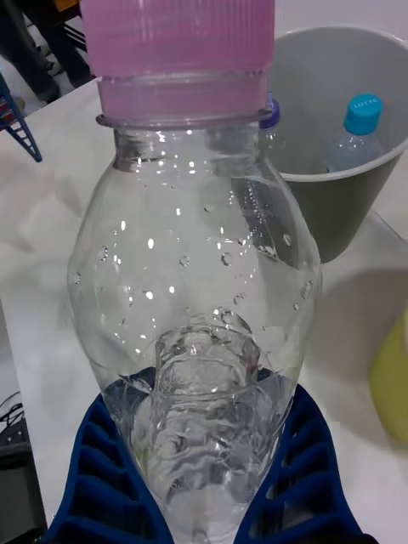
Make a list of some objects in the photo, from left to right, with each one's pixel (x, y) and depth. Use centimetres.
- gray trash bin: [314, 74], 39.0 cm
- bottle with blue cap: [359, 144], 33.6 cm

